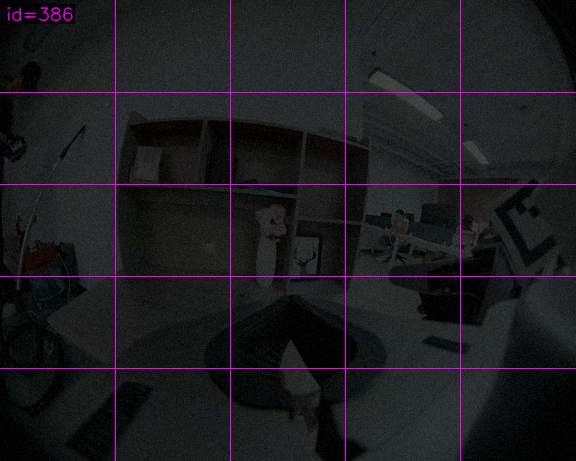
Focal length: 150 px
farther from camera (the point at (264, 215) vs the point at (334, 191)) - The point at (334, 191).
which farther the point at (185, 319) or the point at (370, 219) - The point at (370, 219).
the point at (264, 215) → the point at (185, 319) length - 37.2 centimetres.
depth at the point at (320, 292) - 53.3 centimetres.
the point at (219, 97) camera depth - 44.6 centimetres.
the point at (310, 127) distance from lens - 53.0 centimetres.
